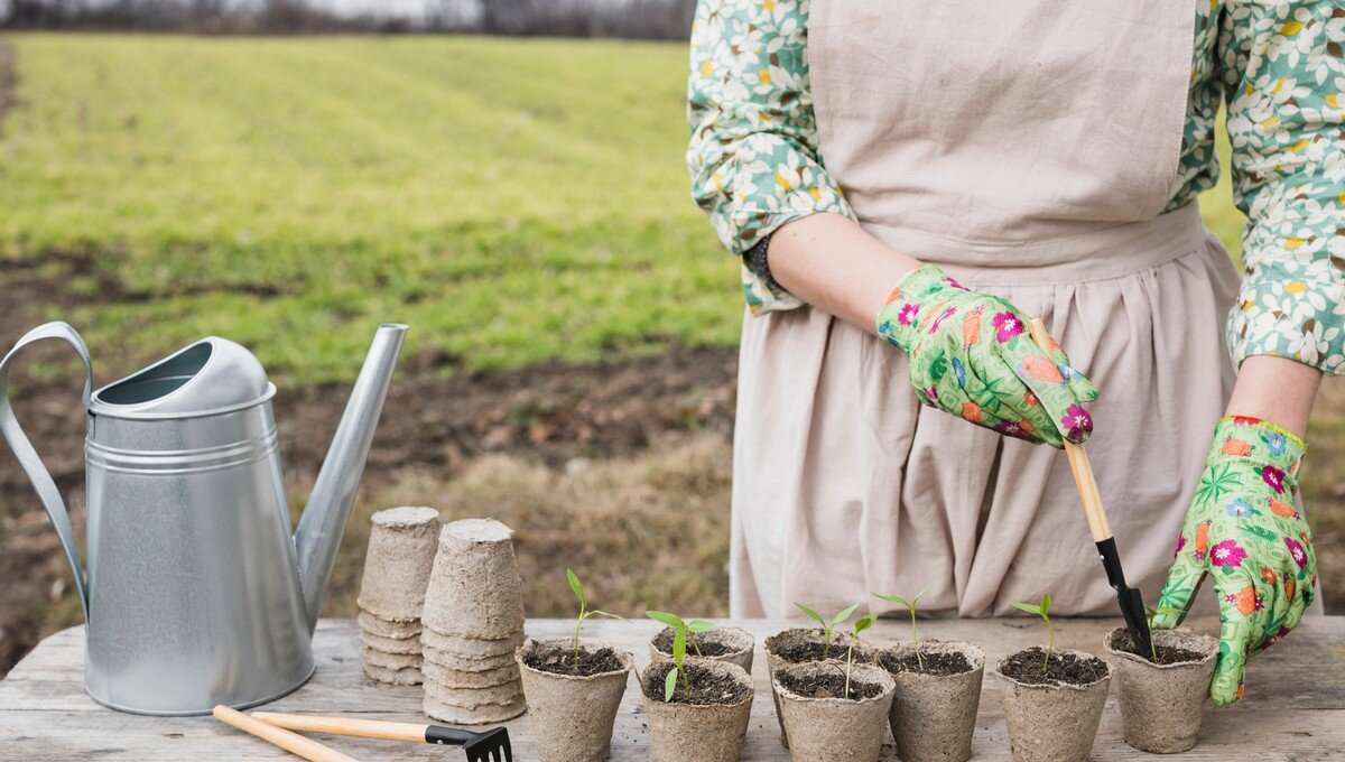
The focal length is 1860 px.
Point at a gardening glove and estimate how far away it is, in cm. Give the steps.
Pixel: (1244, 546)
Edges: (1225, 705), (1258, 419)
Span in the image = √((1258 − 1225)² + (705 − 419)²) = 288 px
Real span ≈ 19.4 cm
Depth = focal length × real span ÷ span in the image = 1860 × 19.4 ÷ 288 = 125.3 cm
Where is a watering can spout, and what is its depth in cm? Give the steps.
Pixel: (343, 472)
Edges: (308, 628), (391, 324)
Span in the image = √((391 − 308)² + (628 − 324)²) = 315 px
Real span ≈ 22.7 cm
Depth = focal length × real span ÷ span in the image = 1860 × 22.7 ÷ 315 = 134.0 cm
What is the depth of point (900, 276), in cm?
132.5
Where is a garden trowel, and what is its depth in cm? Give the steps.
Pixel: (1102, 527)
Edges: (1031, 321), (1144, 651)
Span in the image = √((1144 − 1031)² + (651 − 321)²) = 349 px
Real span ≈ 22.8 cm
Depth = focal length × real span ÷ span in the image = 1860 × 22.8 ÷ 349 = 121.5 cm
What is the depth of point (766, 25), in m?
1.39
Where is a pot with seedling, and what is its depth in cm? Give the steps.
Pixel: (1162, 685)
Edges: (1161, 753), (1163, 606)
Span in the image = √((1163 − 1161)² + (753 − 606)²) = 147 px
Real span ≈ 9.5 cm
Depth = focal length × real span ÷ span in the image = 1860 × 9.5 ÷ 147 = 120.2 cm
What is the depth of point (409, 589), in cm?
130.9
